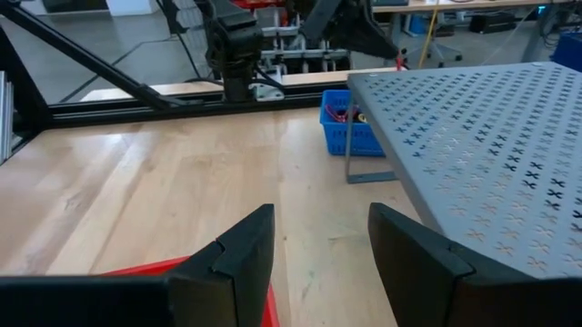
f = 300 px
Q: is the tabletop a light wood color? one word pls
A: Yes
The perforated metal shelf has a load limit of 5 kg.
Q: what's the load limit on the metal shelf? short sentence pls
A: The shelf's load limit is 5 kg.
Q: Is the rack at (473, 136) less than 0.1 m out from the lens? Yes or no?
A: no
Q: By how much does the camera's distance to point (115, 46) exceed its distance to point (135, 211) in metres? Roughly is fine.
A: about 3.3 m
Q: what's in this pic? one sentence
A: A gripper's two black fingers over a wooden table with a perforated metal shelf, a blue basket and part of a red object, with another robot arm in the background.
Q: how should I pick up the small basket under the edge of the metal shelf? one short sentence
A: Grip it by the rim and keep it level so nothing inside spills.
